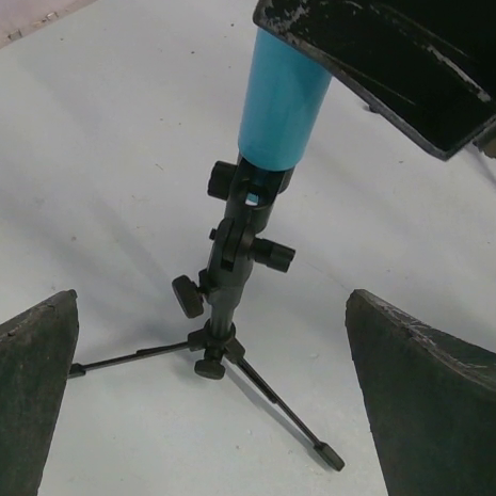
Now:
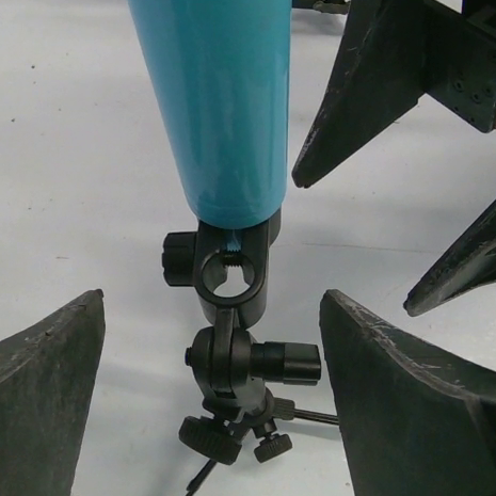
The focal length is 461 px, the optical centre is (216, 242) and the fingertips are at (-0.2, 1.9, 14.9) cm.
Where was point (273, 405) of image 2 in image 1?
[230, 343]
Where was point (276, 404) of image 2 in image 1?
[232, 344]
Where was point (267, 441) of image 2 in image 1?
[210, 361]
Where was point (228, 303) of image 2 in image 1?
[248, 206]
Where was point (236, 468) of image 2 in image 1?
[174, 367]
